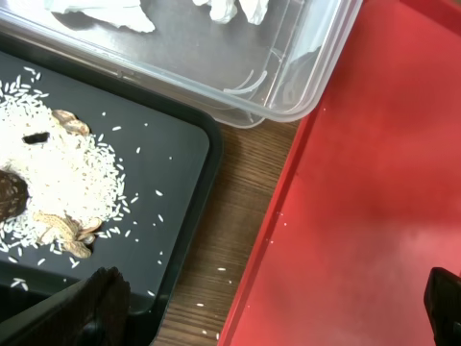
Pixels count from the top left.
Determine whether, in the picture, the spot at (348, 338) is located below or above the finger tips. Below
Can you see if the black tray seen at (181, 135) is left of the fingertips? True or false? True
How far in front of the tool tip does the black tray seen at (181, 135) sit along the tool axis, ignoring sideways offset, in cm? 16.7 centimeters
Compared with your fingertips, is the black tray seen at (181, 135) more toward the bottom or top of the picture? Top
